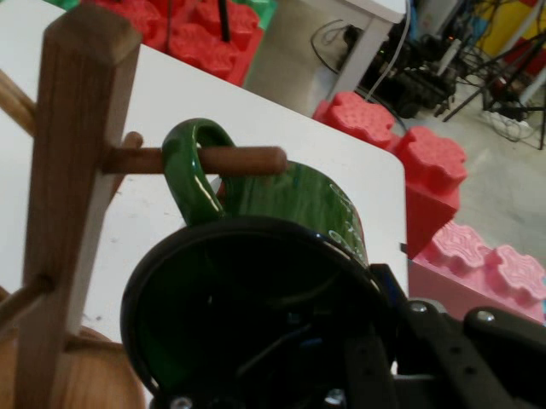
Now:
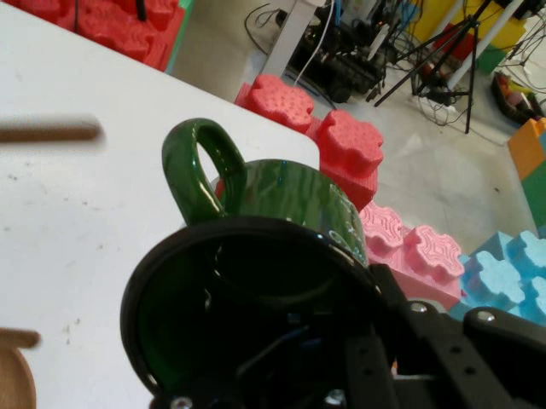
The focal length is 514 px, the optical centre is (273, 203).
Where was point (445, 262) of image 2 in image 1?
[529, 284]
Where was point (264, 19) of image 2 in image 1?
[331, 36]
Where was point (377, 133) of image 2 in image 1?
[459, 149]
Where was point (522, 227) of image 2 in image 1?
out of view
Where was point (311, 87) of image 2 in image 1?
[378, 102]
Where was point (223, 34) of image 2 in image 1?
[291, 52]
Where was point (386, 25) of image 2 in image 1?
[457, 40]
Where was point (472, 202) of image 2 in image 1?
out of view
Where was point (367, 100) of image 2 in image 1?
[435, 115]
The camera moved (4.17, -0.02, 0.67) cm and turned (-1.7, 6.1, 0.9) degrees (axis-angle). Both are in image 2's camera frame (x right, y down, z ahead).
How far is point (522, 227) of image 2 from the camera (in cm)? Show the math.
In image 1: out of view, so can't triangulate
Estimated depth ≈ 232.3 cm
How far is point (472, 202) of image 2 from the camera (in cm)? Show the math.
In image 1: out of view, so can't triangulate
Estimated depth ≈ 227.9 cm
